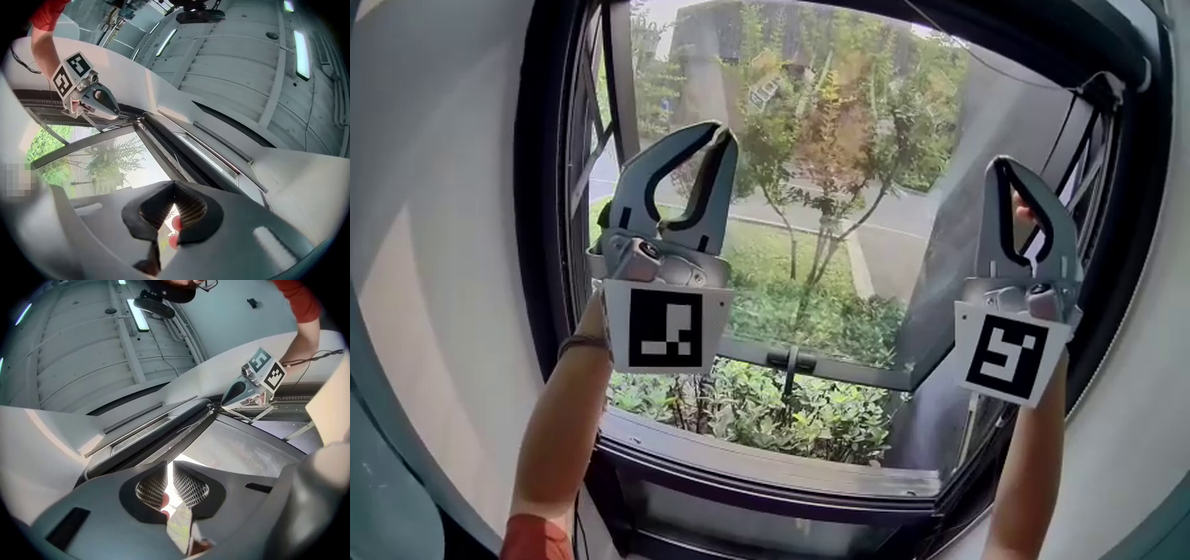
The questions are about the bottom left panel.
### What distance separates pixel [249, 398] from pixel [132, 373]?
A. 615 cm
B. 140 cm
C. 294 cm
B.

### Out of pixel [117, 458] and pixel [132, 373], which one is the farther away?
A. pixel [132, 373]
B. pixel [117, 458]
A.

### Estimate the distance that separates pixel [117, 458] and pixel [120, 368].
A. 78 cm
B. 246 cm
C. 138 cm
C.

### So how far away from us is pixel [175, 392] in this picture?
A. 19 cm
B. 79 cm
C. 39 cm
B.

